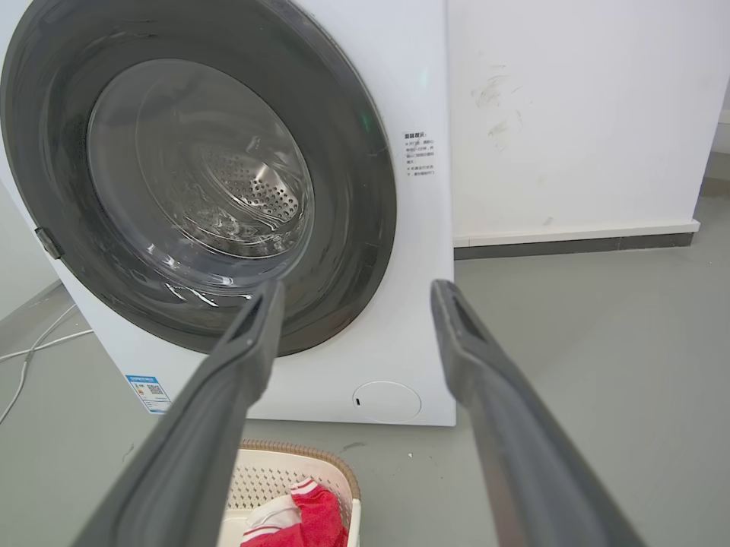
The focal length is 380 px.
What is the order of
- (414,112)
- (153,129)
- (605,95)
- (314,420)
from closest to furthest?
(414,112) → (153,129) → (314,420) → (605,95)

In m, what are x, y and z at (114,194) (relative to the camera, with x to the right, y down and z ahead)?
(-0.348, -0.110, 0.504)

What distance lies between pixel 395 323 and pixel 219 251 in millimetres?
291

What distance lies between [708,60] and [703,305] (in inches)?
21.01

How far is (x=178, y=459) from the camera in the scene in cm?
6.3

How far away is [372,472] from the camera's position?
63.1 cm

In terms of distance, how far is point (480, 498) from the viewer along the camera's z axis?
0.560 meters

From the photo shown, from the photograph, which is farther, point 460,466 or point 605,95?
point 605,95

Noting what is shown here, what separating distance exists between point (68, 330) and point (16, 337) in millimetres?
183

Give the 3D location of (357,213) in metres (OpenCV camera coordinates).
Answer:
(-0.010, -0.064, 0.405)

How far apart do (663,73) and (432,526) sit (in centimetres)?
102.6

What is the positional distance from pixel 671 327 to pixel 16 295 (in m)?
1.772

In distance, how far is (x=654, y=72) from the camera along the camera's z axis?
2.727 feet

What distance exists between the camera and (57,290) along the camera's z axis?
1.256 m

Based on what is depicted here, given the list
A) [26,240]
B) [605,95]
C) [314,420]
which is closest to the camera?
[314,420]

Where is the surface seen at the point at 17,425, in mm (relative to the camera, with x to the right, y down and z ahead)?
(-807, 356, 820)

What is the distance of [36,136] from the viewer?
0.420 m

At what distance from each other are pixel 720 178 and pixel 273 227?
150.3 cm

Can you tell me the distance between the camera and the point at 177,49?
36.1 cm

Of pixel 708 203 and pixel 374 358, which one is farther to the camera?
pixel 708 203

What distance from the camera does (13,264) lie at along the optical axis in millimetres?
1111

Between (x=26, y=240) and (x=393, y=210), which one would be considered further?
(x=26, y=240)

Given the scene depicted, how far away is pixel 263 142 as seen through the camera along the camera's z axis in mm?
457
